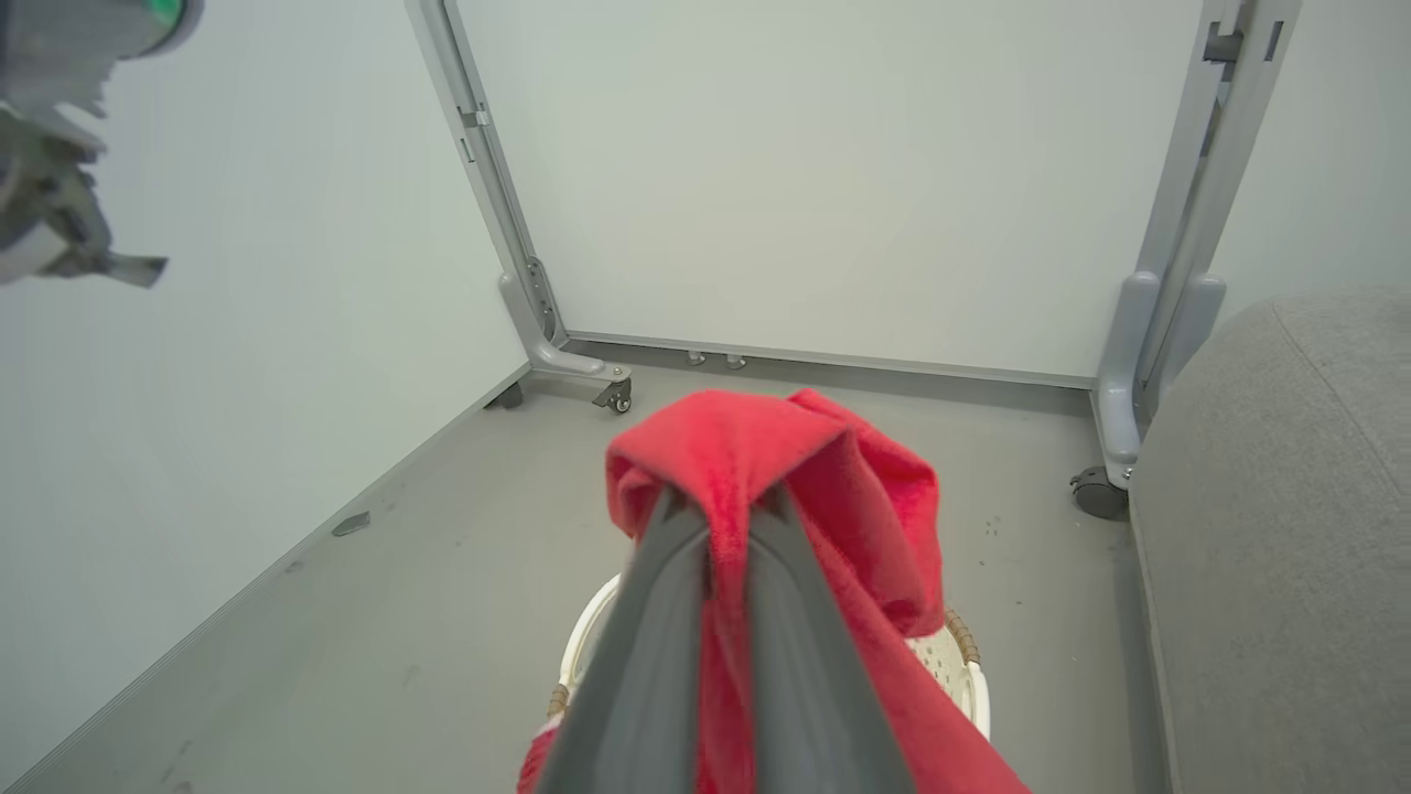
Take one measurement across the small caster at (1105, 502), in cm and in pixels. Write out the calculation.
Actual size: about 6.5 cm
Edge pixels: (1080, 474), (1119, 518)
Size in pixels = sqrt((1119 - 1080)^2 + (518 - 474)^2) = 59 px
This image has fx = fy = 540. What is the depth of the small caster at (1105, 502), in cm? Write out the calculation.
Distance from the camera = focal length * actual size / size in pixels = 540 * 6.5 / 59 = 59.5 cm
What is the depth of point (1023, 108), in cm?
61.1
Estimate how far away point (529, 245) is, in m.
1.029
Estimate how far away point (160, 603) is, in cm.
57.2
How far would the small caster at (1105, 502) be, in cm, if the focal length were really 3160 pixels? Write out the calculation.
Distance from the camera = focal length * actual size / size in pixels = 3160 * 6.5 / 59 = 348.1 cm
